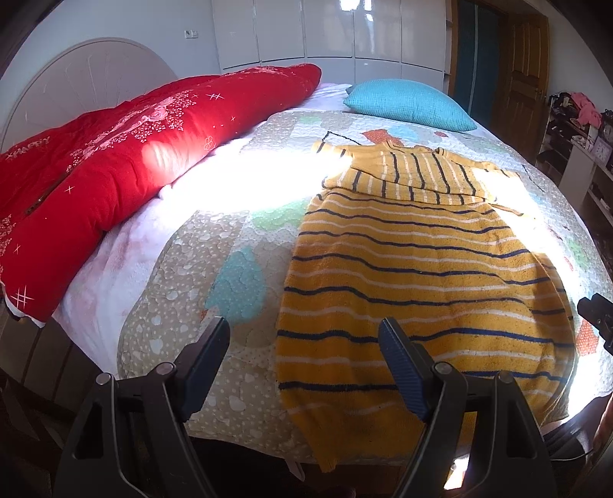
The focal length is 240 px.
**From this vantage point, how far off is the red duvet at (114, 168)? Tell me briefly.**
Somewhere near 10.8 in.

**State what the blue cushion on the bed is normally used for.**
It is normally used to support the head or body when resting.

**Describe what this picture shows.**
A yellow striped garment is spread out on a patterned bed cover, with a long red bundle of bedding and a blue pillow also on the bed and black gripper fingers in the foreground.

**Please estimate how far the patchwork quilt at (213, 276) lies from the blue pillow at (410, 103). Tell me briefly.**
It's about 27.4 in.

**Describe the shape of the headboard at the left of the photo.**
Rounded, like an arch

